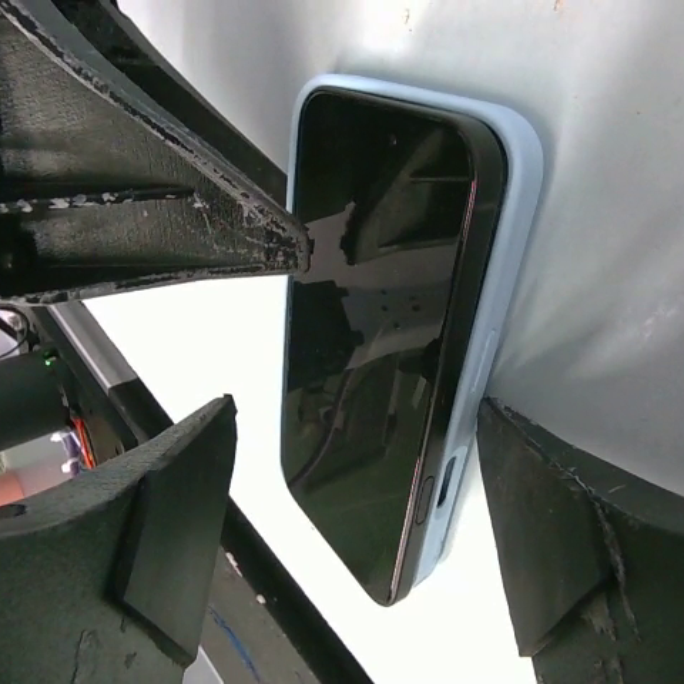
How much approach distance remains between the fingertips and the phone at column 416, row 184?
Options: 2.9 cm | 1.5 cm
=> 2.9 cm
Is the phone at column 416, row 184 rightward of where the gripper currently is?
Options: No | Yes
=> Yes
